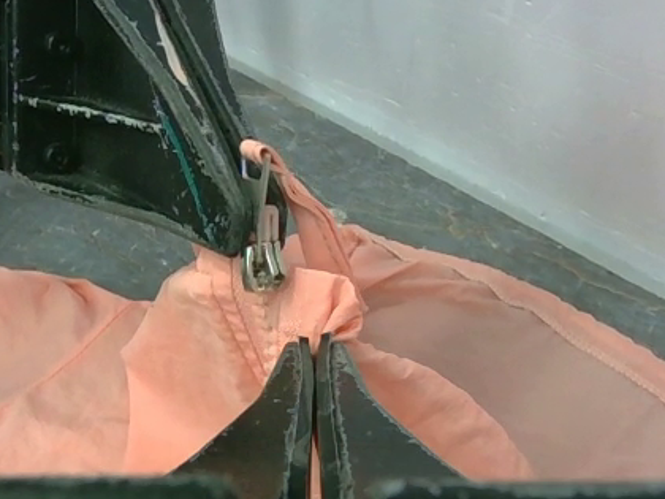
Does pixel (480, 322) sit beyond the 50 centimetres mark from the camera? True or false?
False.
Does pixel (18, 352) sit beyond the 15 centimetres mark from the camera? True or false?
True.
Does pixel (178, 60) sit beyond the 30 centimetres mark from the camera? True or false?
False.
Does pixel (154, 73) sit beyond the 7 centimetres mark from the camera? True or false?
True.
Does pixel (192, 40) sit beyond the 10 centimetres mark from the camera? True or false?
True.
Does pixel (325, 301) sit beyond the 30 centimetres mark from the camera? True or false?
False.
